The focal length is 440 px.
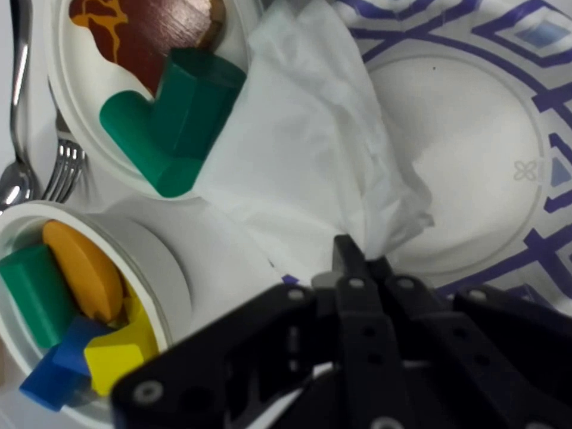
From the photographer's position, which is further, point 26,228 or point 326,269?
point 26,228

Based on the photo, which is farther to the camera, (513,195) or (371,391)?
(513,195)

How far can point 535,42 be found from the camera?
14.6cm

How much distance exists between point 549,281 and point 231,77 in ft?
0.52

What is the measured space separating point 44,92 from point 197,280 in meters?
0.16

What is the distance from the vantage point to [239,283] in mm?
268

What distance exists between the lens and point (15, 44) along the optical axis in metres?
0.28

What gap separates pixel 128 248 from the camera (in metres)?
0.23

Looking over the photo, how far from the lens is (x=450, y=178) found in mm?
193

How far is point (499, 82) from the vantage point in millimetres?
175

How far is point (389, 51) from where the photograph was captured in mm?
182

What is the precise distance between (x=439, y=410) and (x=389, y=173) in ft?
0.28

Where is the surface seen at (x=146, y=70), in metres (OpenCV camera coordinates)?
(-0.074, -0.077, 0.231)

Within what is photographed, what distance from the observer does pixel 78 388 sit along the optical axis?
0.929 ft

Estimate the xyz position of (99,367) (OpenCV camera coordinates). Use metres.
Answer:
(-0.096, 0.079, 0.221)

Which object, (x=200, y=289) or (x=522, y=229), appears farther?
(x=200, y=289)

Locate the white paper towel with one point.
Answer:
(301, 155)

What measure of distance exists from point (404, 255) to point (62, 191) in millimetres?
225
